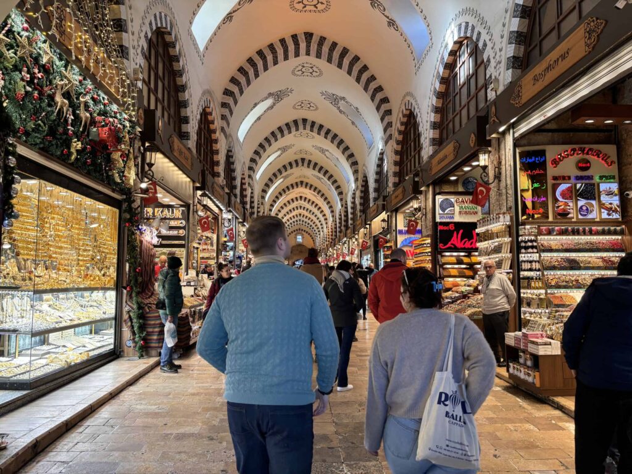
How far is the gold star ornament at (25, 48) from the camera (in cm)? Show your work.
Opposite edges: (25, 35), (25, 58)
Physical size: about 17.1 cm
Apparent size = 58 - 35 = 23 px
Focal length: about 470 px
Distance = focal length * physical size / apparent size = 470 * 17.1 / 23 = 349.4 cm
